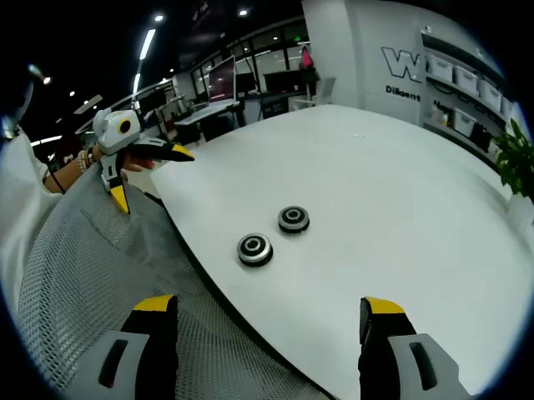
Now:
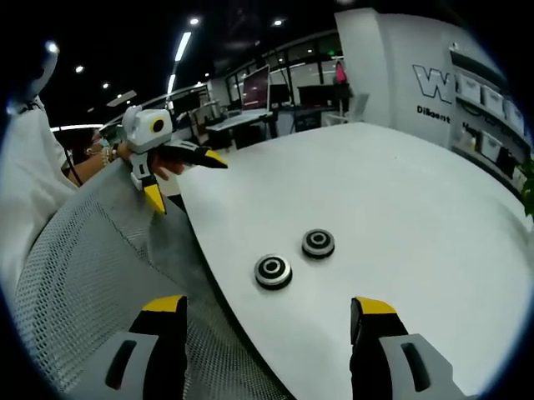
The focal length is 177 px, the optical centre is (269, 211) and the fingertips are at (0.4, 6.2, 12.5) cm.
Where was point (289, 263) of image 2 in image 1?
[268, 240]
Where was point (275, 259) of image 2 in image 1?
[255, 238]
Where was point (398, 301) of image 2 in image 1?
[382, 279]
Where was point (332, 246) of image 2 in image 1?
[307, 220]
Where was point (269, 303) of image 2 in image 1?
[254, 279]
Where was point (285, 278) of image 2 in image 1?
[266, 255]
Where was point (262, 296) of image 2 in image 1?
[247, 273]
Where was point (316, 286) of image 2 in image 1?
[297, 259]
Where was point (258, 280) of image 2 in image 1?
[241, 259]
